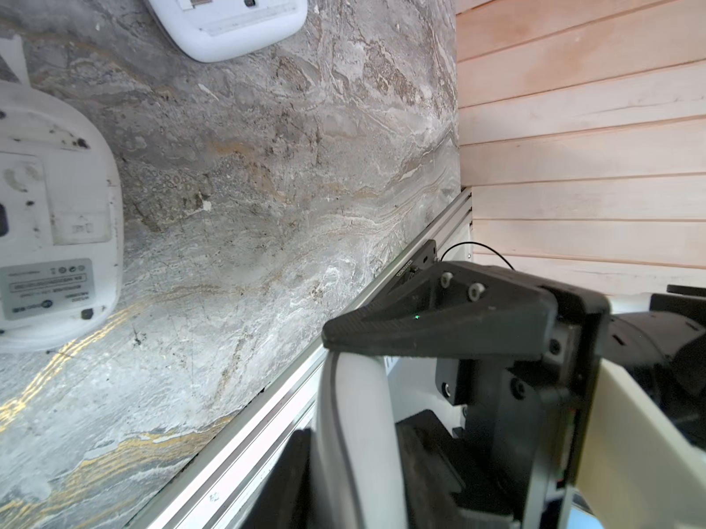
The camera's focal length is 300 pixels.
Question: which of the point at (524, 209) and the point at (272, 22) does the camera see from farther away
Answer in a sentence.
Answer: When the point at (524, 209) and the point at (272, 22) are compared by camera distance, the farther is the point at (524, 209).

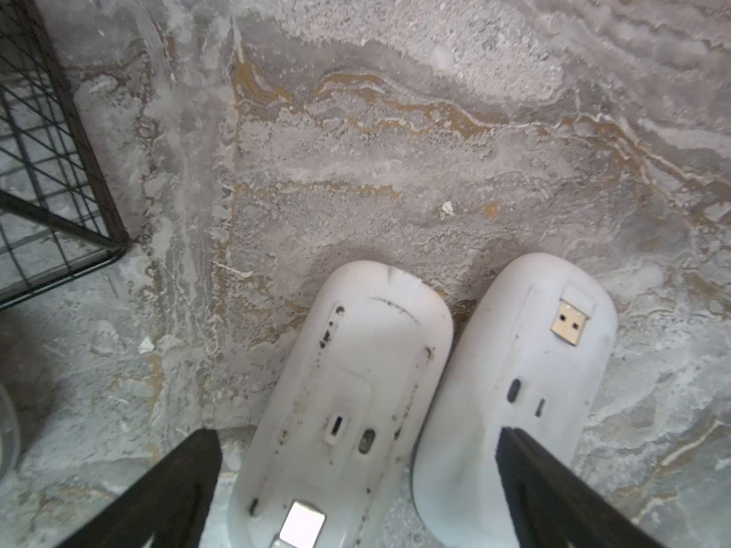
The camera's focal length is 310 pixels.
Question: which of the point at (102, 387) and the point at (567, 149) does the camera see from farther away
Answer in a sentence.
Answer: When the point at (102, 387) and the point at (567, 149) are compared by camera distance, the farther is the point at (567, 149).

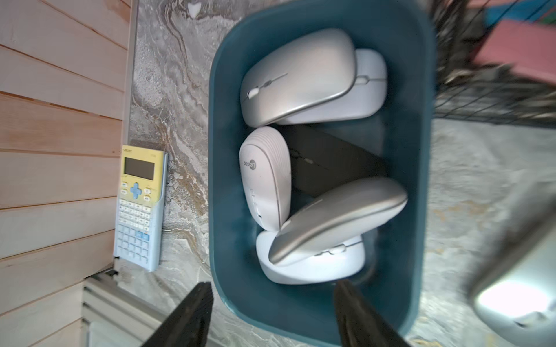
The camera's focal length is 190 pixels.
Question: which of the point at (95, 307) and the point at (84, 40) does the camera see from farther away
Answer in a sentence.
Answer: When the point at (95, 307) and the point at (84, 40) are compared by camera distance, the farther is the point at (95, 307).

